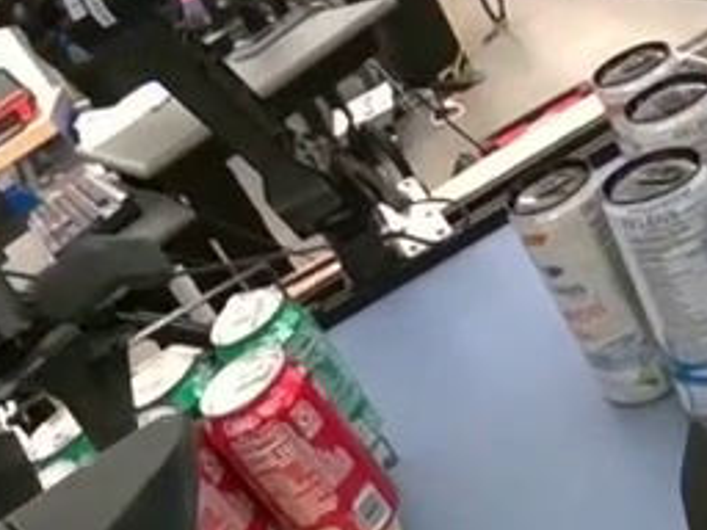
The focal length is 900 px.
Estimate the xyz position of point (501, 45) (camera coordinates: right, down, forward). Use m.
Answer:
(0.708, -1.042, 4.276)

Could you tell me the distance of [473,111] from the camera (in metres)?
3.720

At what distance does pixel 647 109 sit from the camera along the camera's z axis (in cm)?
53.9

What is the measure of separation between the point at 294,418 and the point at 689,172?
9.44 inches

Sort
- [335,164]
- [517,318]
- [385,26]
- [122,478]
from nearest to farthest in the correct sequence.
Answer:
[122,478] → [517,318] → [335,164] → [385,26]

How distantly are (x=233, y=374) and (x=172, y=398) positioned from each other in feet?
0.173

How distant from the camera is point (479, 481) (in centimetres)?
58.0

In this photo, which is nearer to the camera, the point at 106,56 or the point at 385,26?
the point at 106,56

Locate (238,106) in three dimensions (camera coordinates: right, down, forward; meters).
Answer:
(-0.095, -0.132, 0.754)

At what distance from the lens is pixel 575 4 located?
4248 millimetres

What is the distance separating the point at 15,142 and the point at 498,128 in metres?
1.775

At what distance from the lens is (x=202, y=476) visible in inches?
18.85

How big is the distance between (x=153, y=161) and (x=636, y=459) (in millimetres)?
962

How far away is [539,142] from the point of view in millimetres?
949

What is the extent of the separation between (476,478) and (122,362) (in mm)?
268

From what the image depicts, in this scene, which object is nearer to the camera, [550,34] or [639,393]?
[639,393]

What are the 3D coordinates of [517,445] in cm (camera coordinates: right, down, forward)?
(11.0, 12.1, 58.9)

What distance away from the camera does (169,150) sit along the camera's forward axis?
51.51 inches

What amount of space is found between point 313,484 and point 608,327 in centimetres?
19.8

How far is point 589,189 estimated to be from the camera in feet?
1.639

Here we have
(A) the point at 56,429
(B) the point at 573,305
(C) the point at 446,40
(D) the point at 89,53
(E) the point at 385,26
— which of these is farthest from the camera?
(C) the point at 446,40

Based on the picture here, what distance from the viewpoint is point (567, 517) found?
51.2cm

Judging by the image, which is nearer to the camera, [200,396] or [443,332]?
[200,396]
